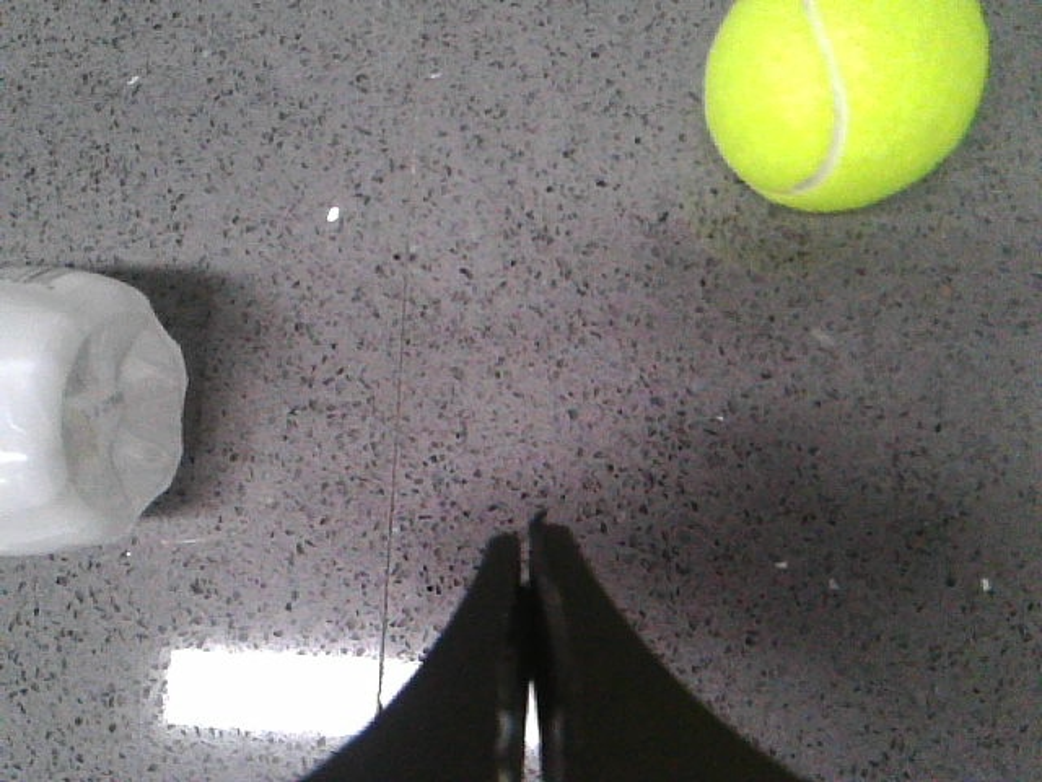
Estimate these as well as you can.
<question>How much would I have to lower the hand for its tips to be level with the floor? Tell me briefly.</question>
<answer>I'd estimate 11.3 cm.</answer>
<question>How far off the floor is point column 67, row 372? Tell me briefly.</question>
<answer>It's 6.2 cm up.</answer>
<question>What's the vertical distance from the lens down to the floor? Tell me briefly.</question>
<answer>The camera is at 23.3 cm.</answer>
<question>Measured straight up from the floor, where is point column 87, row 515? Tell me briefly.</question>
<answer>It's 4.8 cm up.</answer>
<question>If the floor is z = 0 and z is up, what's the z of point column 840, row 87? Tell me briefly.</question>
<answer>Its height is 5.7 cm.</answer>
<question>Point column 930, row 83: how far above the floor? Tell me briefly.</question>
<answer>It's 5.6 cm up.</answer>
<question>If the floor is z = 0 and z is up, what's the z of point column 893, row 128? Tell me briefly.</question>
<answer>Its height is 5.2 cm.</answer>
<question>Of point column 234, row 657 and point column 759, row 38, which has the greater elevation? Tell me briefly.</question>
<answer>It's point column 759, row 38.</answer>
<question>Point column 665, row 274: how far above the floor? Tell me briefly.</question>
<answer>Its height is 0.0 cm.</answer>
